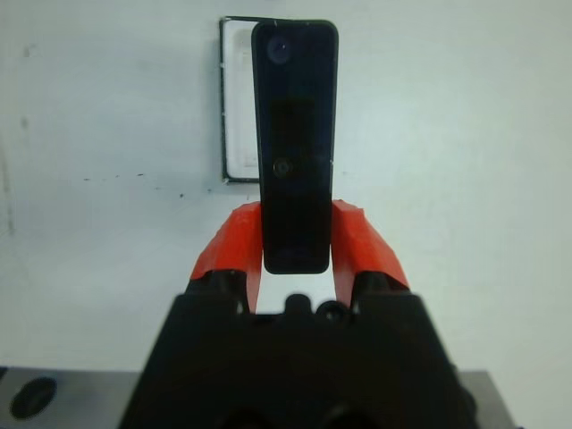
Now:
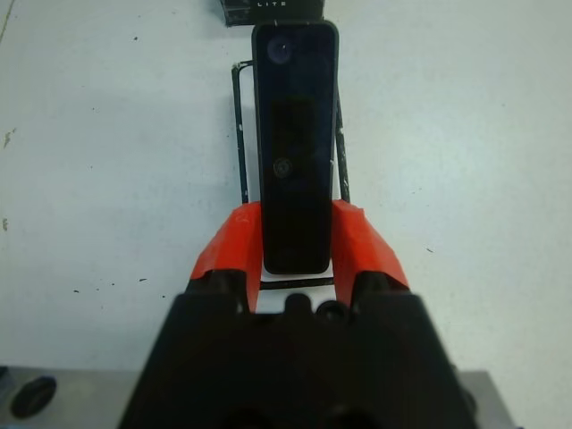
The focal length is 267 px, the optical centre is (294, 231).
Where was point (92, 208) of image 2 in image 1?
[100, 115]
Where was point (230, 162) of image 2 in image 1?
[211, 91]
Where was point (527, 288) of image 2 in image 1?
[408, 203]
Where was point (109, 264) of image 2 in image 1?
[114, 161]
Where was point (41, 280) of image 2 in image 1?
[57, 168]
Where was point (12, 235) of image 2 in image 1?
[31, 131]
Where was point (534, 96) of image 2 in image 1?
[435, 70]
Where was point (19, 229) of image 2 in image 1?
[37, 126]
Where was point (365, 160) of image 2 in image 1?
hidden
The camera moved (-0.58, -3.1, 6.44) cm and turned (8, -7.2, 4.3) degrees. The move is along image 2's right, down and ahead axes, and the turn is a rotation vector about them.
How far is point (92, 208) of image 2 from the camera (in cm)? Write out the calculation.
Match in image 1: (100, 115)
Lens distortion: small
Corrected for the turn = (100, 115) rotated by (-8, 7.2, -4.3) degrees = (148, 176)
Disparity in x = 148 - 92 = 56 px
Pixels from centre = 148 - 294 = -146 px
Depth = (focal length · move right - pixels from centre · move ahead) / disparity = (267 · (-0.58) - (-146) · 6.44) / 56 = (-154.86 - (-940.24)) / 56 = 785.38 / 56 = 14.0 cm
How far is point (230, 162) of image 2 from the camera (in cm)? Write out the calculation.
Match in image 1: (211, 91)
Lens distortion: small
Corrected for the turn = (211, 91) rotated by (-8, 7.2, -4.3) degrees = (242, 144)
Disparity in y = 144 - 162 = -18 px
Pixels from centre = 144 - 231 = -87 px
Depth = (focal length · move down - pixels from centre · move ahead) / disparity = (267 · (-3.1) - (-87) · 6.44) / (-18) = (-827.7 - (-560.28)) / (-18) = -267.42 / (-18) = 14.9 cm
